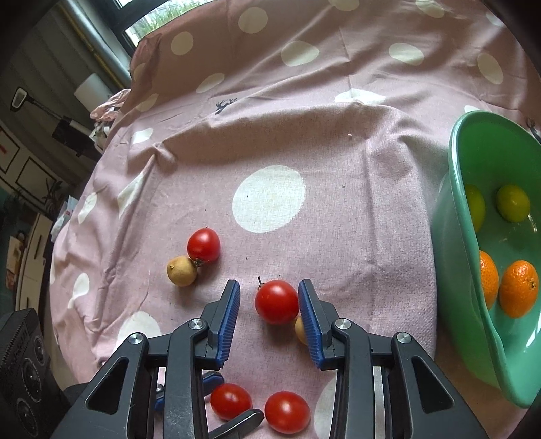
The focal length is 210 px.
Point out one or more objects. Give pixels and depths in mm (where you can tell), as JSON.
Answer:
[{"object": "tilted green bowl", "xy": [456, 202]}, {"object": "tomato", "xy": [203, 245], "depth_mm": 157}, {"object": "longan", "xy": [181, 270], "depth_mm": 153}]

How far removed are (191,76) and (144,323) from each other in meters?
0.50

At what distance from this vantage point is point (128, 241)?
0.20m

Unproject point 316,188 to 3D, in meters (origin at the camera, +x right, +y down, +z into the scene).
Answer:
(0.040, -0.037, 0.173)

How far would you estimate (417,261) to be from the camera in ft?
0.32

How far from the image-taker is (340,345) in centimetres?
6.6

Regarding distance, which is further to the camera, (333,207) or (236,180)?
(236,180)

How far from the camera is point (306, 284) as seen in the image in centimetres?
10.8

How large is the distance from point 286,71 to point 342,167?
0.778ft

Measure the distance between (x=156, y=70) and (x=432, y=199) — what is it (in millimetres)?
644

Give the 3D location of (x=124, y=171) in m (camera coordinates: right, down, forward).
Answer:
(-0.258, -0.107, 0.295)

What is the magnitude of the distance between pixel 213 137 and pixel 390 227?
0.660 feet

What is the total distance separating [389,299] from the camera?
10.4 centimetres

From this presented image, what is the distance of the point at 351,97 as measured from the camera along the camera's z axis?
0.702ft

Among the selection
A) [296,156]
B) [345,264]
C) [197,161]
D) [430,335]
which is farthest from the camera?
[197,161]

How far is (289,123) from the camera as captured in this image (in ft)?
0.61

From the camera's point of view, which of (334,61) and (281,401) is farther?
(334,61)

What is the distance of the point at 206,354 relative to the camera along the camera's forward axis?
0.07m
